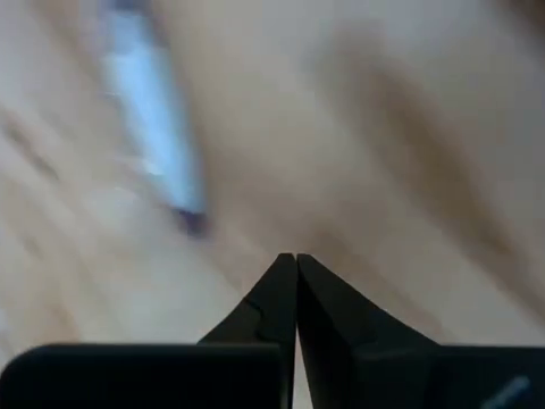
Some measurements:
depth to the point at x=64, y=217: 0.148 meters.
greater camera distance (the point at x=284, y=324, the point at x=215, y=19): The point at x=215, y=19.
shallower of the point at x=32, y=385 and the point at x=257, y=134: The point at x=32, y=385.
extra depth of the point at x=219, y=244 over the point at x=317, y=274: 0.037 meters.
